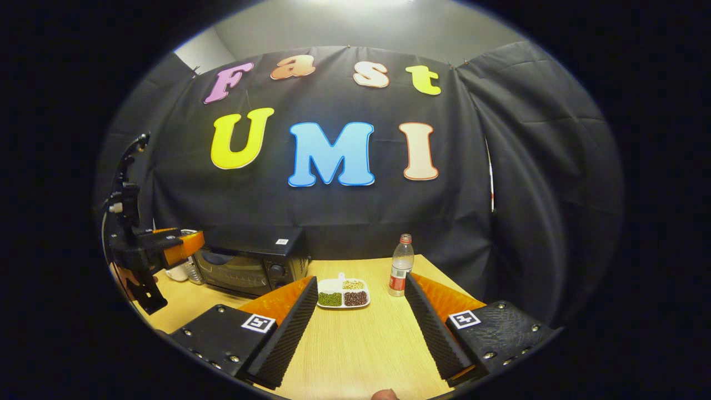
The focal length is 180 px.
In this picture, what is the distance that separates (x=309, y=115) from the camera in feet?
1.969

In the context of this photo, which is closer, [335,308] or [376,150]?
[335,308]

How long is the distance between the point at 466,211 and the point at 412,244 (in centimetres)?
29.1

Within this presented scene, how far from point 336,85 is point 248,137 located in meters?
0.442

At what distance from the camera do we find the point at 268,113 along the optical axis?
0.581m

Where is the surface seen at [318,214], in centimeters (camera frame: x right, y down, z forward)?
(-14.0, 4.2, 64.4)

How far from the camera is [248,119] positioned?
0.577 metres

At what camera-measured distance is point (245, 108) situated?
0.565 meters

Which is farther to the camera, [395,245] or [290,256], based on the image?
[395,245]

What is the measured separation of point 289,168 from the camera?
61.7cm

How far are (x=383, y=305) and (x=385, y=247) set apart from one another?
29.7 cm

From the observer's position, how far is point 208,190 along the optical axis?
59.7 cm

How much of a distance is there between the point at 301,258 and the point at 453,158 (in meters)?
0.738

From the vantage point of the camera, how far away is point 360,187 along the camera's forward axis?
0.646 m

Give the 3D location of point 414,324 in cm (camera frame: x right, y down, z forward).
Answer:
(13.9, 32.9, 32.1)

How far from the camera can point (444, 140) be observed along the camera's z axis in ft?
2.150

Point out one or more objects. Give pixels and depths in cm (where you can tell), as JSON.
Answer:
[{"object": "bottle", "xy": [401, 265], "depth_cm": 42.5}, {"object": "tray", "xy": [343, 294], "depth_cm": 45.6}, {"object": "counter", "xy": [355, 344]}, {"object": "oven", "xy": [250, 266], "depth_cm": 36.1}]

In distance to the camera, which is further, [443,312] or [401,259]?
[401,259]
